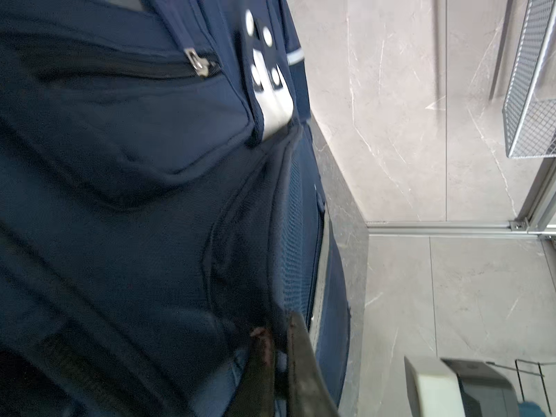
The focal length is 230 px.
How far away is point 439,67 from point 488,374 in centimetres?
40.3

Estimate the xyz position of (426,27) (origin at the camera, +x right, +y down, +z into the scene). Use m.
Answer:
(0.213, -0.244, 0.321)

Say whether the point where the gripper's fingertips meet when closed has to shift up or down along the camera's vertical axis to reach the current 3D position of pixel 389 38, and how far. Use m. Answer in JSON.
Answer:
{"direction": "up", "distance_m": 0.291}

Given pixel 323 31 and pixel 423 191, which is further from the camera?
pixel 423 191

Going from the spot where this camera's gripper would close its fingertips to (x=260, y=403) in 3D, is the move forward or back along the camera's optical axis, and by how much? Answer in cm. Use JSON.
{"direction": "back", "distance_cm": 3.2}

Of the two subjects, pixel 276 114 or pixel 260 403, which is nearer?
pixel 260 403

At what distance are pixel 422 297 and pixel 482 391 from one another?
668 millimetres

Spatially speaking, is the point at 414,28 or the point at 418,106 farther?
the point at 418,106

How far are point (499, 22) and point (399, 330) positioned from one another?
2.239ft

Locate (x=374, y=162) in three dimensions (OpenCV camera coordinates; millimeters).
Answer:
(240, -107, 573)

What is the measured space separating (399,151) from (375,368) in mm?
560

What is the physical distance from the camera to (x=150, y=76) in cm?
9.9

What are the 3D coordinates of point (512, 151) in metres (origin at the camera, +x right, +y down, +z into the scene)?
(0.328, -0.075, 0.316)

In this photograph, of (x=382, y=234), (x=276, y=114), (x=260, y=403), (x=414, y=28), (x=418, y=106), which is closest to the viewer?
(x=260, y=403)

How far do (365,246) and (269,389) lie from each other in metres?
0.737

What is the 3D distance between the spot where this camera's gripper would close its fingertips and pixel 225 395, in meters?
0.056

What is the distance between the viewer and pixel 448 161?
51.3 centimetres

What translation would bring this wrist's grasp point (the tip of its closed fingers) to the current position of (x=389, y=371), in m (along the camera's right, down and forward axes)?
(0.306, 0.370, 0.555)

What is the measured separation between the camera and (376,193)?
0.681 m

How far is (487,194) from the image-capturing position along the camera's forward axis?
0.572m

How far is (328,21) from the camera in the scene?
1.129 feet

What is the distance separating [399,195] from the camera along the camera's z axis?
2.161 feet

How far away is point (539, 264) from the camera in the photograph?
59.1cm

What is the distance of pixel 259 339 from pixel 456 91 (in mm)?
489

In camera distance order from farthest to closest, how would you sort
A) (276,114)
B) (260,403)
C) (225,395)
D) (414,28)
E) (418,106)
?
(418,106) → (414,28) → (276,114) → (225,395) → (260,403)

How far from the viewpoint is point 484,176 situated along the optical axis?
0.526 m

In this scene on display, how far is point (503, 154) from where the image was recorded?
0.465 metres
